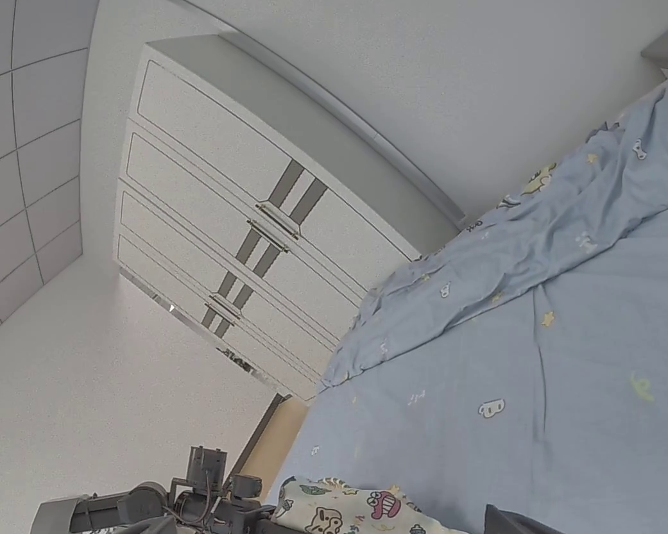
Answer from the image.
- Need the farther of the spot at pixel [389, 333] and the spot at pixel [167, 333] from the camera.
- The spot at pixel [167, 333] is farther.
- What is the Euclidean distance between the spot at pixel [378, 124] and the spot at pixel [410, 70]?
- That's roughly 0.30 m.
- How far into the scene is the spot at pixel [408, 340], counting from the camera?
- Maybe 0.91 m.
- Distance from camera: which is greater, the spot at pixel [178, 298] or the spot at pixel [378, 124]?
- The spot at pixel [178, 298] is more distant.
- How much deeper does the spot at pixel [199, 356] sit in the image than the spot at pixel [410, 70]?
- 2.03 m.
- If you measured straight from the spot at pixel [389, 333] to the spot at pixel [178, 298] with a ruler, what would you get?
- They're about 1.78 m apart.
